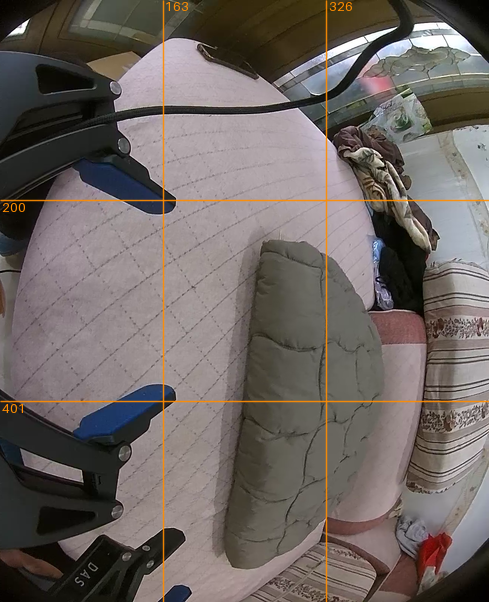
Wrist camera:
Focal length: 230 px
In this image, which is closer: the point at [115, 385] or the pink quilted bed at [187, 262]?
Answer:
The point at [115, 385].
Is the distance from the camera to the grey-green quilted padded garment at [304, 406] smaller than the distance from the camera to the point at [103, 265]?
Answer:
Nope.
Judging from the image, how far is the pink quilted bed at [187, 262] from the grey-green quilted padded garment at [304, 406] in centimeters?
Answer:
19.4 cm.
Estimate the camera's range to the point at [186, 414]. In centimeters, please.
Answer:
21.7 cm.
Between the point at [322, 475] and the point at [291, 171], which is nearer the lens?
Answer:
The point at [322, 475].
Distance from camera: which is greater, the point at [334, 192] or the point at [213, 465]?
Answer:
The point at [334, 192].
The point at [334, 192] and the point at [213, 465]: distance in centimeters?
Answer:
62.7 cm.
